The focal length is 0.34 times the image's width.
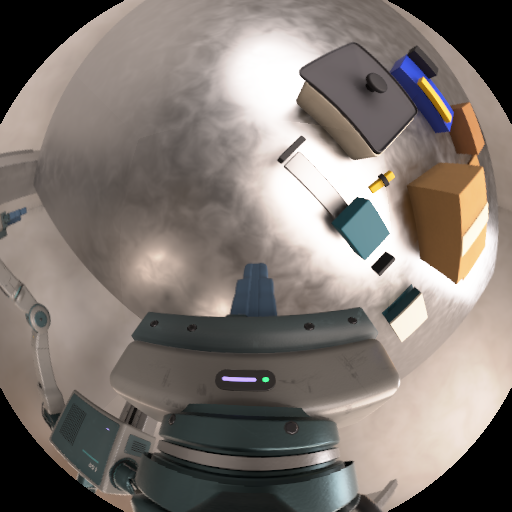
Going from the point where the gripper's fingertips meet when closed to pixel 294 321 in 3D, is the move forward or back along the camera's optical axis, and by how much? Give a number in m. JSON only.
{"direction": "back", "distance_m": 0.093}

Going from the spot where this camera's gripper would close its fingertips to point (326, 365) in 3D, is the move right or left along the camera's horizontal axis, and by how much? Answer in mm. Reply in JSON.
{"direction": "right", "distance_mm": 23}

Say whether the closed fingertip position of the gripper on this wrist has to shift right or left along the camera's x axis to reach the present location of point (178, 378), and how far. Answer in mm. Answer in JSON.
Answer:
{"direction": "left", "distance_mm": 26}

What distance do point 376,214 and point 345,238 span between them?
2.69 inches

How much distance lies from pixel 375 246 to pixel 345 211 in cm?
8.0

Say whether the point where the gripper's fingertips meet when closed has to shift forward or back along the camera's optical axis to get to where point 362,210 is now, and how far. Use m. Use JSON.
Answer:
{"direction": "forward", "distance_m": 0.062}

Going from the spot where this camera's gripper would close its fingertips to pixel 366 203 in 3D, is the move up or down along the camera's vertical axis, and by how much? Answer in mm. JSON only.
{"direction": "up", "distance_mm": 96}

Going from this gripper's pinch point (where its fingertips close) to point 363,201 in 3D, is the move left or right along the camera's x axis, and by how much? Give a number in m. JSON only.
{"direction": "right", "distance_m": 0.169}

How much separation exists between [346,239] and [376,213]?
69 mm

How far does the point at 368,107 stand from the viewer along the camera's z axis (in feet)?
0.500

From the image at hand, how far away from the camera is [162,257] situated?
0.347 metres

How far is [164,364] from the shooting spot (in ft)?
0.158

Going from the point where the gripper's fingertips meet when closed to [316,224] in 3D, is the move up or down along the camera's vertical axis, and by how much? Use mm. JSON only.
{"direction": "up", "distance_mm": 76}

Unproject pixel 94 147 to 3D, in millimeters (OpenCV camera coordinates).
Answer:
(-404, -272, 234)

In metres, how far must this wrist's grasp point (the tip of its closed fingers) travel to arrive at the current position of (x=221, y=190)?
0.196

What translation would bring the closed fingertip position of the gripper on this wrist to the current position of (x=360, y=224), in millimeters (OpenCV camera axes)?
(163, -65, 71)

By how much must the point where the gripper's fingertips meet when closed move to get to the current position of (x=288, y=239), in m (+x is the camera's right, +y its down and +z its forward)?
(0.062, -0.047, 0.163)

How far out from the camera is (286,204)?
300 millimetres

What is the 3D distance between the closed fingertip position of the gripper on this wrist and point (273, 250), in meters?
0.178

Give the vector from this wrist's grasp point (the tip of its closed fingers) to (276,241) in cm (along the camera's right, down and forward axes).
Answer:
(3.9, -4.3, 16.5)
